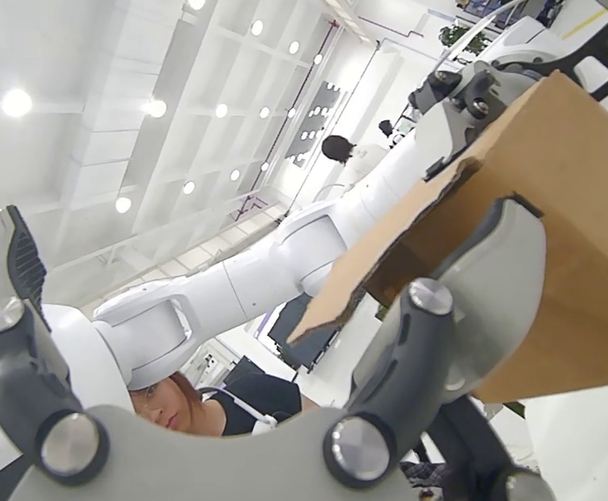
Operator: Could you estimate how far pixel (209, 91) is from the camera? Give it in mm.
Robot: The distance between the lens and pixel (209, 91) is 4870mm.
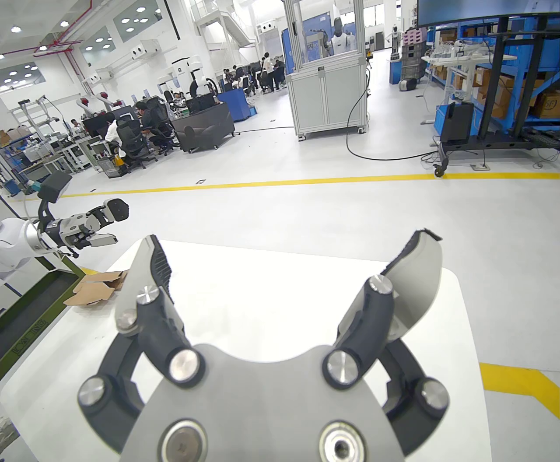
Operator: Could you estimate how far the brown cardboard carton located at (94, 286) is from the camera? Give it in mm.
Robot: The distance between the lens and the brown cardboard carton located at (94, 286) is 607mm.
